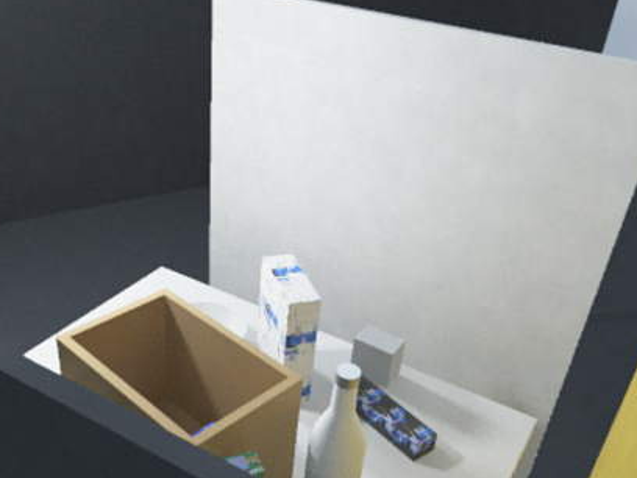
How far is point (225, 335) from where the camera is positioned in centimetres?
103.3

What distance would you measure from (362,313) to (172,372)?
57.2 centimetres

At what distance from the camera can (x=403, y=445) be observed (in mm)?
1152

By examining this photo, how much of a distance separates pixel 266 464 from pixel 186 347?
242 mm

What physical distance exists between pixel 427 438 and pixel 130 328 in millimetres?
506

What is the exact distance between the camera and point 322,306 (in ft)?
5.50

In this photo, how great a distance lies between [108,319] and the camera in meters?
1.04

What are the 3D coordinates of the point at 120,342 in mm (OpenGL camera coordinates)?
(-305, -160, -1077)

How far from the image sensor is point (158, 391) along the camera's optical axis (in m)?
1.19

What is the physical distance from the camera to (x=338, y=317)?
1666mm

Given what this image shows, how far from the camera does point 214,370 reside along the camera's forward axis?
108.3 centimetres

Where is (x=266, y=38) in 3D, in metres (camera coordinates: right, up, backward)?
(-0.107, 0.404, -1.478)

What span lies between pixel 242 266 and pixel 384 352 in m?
0.58

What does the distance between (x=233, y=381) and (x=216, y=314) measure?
363mm

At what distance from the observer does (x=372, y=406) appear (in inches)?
47.13

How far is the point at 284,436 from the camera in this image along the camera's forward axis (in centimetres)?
98.9

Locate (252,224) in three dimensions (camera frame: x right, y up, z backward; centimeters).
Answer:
(-15.7, 3.5, -168.4)
